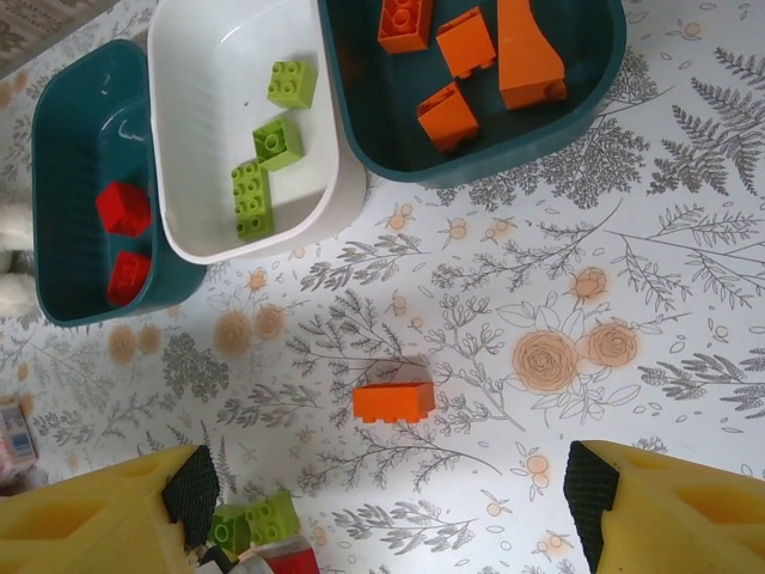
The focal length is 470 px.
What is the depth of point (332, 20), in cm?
31.1
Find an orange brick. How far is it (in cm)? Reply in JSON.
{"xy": [386, 401], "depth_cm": 30.7}
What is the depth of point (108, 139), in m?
0.49
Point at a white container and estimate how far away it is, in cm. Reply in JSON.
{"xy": [213, 48], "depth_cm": 41.9}
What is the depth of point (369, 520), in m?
0.34
